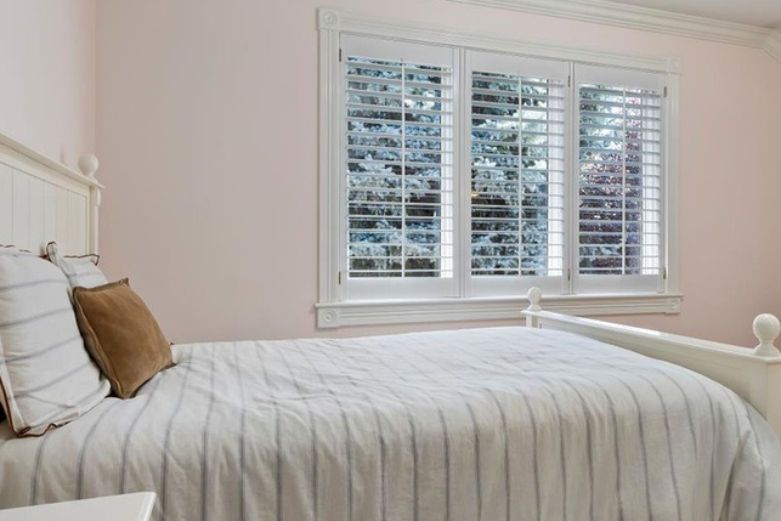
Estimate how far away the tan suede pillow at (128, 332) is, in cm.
161.6
